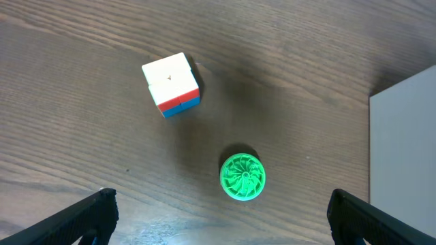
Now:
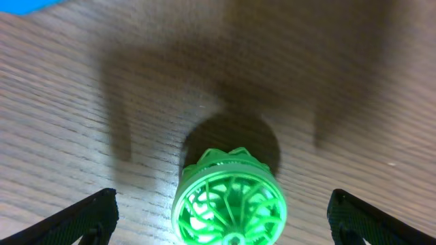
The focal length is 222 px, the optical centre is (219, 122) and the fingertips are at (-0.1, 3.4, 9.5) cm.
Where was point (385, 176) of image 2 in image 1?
[307, 164]
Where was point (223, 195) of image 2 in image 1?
[239, 164]
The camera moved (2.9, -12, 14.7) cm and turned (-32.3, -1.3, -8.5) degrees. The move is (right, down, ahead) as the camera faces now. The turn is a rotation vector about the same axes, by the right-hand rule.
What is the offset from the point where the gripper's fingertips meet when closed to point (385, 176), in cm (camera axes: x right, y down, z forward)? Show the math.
In image 1: (307, 164)
Lens distortion: small
Corrected for the turn = (307, 164) rotated by (32.3, 1.3, 8.5) degrees = (319, 49)
Parallax in y = 49 - 176 = -127 px
Pixels from centre = 49 - 122 = -73 px
Depth = (focal length * move down - pixels from centre * move ahead) / parallax = (222 * (-12) - (-73) * 14.7) / (-127) = (-2664 - (-1073.1)) / (-127) = -1590.9 / (-127) = 12.5 cm
Right of the camera ≈ 9.5 cm
Down from the camera ≈ 3.1 cm
Offset = (right, down, depth) - fingertips = (9.5, 3.1, 12.5) - (-0.1, 3.4, 9.5) = (9.6, -0.3, 3.0) cm
Between the fingers? no
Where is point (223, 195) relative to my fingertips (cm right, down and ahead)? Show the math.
In image 1: (239, 164)
Lens distortion: small
Corrected for the turn = (239, 164) rotated by (32.3, 1.3, 8.5) degrees = (248, 38)
Parallax in y = 38 - 195 = -157 px
Pixels from centre = 38 - 122 = -84 px
Depth = (focal length * move down - pixels from centre * move ahead) / parallax = (222 * (-12) - (-84) * 14.7) / (-157) = (-2664 - (-1234.8)) / (-157) = -1429.2 / (-157) = 9.1 cm
Right of the camera = (x - centre x) * depth / focal length = (223 - 219) * 9.1 / 222 = 0.2 cm
Down from the camera = (y - centre y) * depth / focal length = (195 - 122) * 9.1 / 222 = 3.0 cm
Offset = (right, down, depth) - fingertips = (0.2, 3.0, 9.1) - (-0.1, 3.4, 9.5) = (0.3, -0.4, -0.4) cm
Between the fingers? yes
